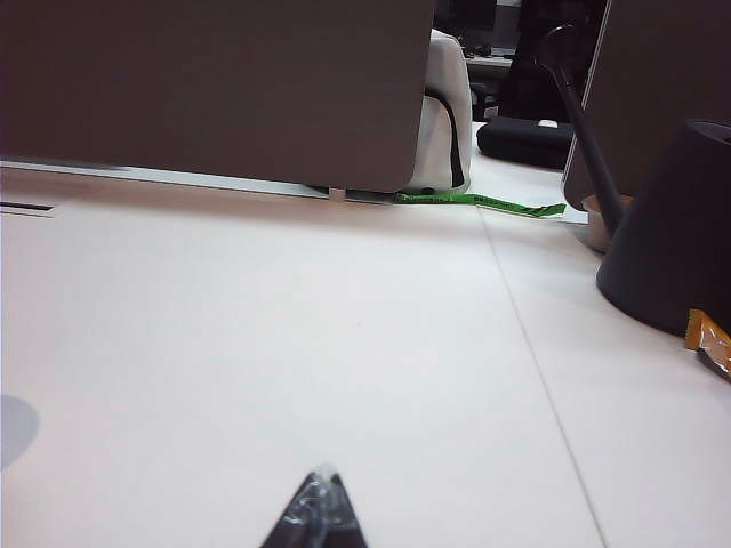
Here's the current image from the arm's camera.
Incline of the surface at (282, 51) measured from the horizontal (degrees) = 89
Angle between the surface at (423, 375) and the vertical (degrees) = 90
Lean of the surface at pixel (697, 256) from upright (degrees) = 10
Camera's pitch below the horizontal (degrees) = 27
